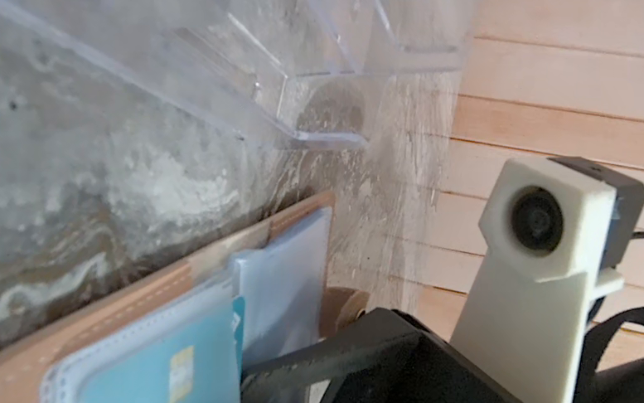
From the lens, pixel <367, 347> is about 0.174 meters away.
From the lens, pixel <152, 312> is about 0.113 meters away.
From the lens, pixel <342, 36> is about 0.210 meters away.
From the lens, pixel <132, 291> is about 0.109 meters away.
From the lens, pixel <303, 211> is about 0.199 meters away.
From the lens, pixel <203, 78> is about 0.125 meters away.
